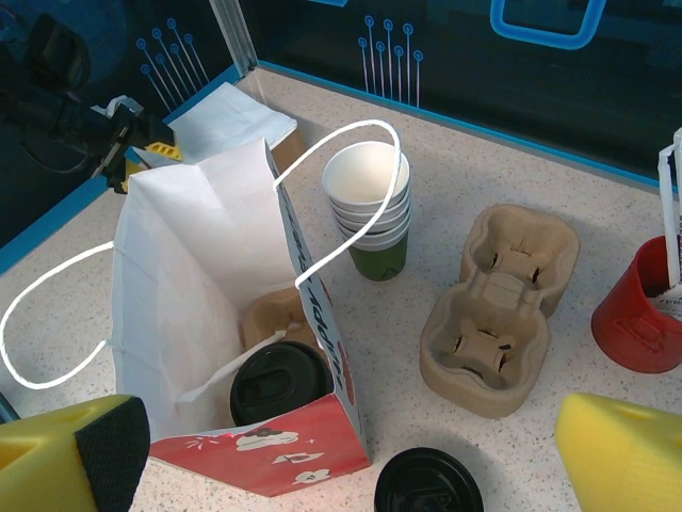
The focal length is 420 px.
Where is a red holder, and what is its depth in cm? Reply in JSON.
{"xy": [639, 308], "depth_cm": 36.6}
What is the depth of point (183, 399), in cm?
29.2
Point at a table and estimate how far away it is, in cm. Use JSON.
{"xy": [597, 203], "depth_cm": 55.8}
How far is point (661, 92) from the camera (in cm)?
49.8
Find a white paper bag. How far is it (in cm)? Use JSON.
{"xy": [193, 267], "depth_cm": 40.1}
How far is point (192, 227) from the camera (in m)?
0.38
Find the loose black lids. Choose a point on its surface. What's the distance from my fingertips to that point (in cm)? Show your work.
Where the fingertips would meet: at (348, 415), depth ≈ 9.3 cm
Loose black lids: at (425, 488), depth ≈ 37.1 cm
Ahead = object depth − fingertip depth = 37.1 − 9.3 = 27.8 cm
Right of the fingertips ≈ 7.3 cm
Down from the fingertips ≈ 16.9 cm
Straight-line distance = √(ahead² + right² + down²) = √(27.8² + 7.3² + 16.9²) = 33.3 cm
